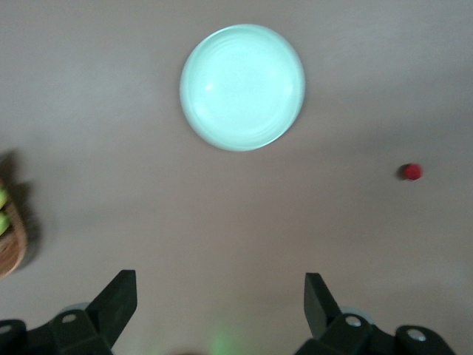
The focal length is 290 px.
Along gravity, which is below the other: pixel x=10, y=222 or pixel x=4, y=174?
Pixel x=4, y=174
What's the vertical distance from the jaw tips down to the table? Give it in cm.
Roughly 38.5 cm
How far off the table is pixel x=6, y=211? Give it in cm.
Roughly 2.9 cm
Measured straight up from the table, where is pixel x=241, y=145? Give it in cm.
Roughly 1.7 cm
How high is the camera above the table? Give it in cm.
Roughly 52.4 cm
